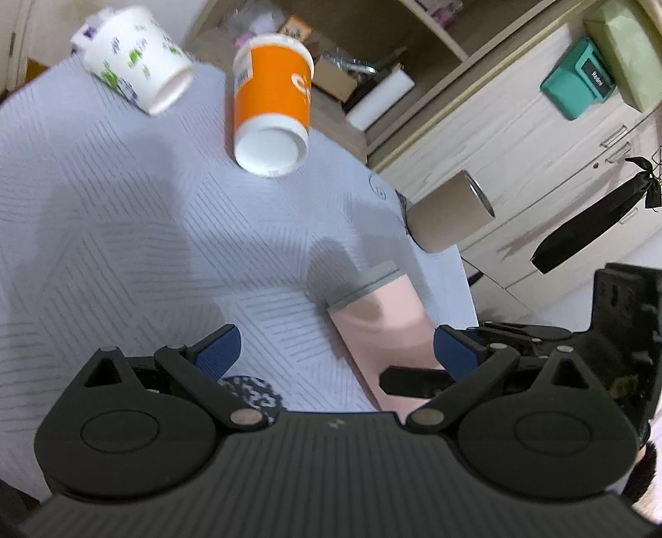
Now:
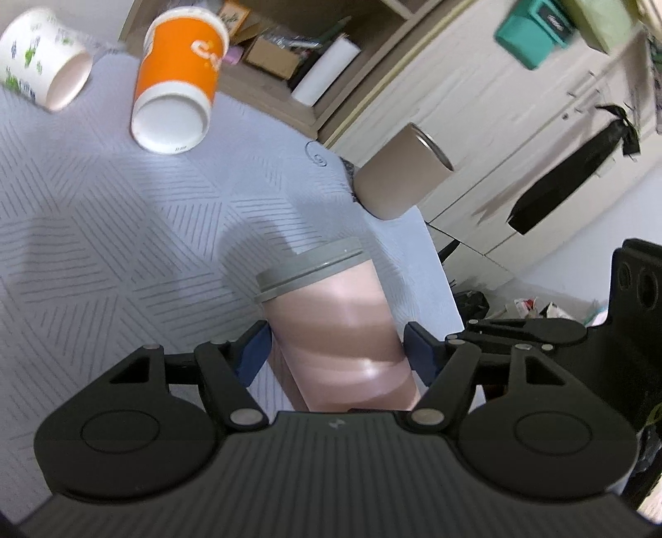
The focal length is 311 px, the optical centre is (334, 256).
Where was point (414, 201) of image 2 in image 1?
[456, 240]
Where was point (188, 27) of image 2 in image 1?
[285, 57]
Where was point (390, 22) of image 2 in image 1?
[444, 59]
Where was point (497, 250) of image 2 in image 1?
[517, 285]
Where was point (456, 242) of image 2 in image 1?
[480, 274]
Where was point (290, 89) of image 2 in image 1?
[344, 111]
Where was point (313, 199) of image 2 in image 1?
[375, 229]
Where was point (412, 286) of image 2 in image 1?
[447, 314]
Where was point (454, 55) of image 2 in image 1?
[502, 101]
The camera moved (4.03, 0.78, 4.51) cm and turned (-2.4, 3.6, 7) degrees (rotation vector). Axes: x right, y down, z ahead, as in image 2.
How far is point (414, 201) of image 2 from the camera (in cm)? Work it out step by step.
In image 1: (456, 240)
Lens distortion: too large to triangulate
Depth: about 34.7 cm
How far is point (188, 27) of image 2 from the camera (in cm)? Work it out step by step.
In image 1: (285, 57)
Lens distortion: too large to triangulate
Depth: about 18.8 cm
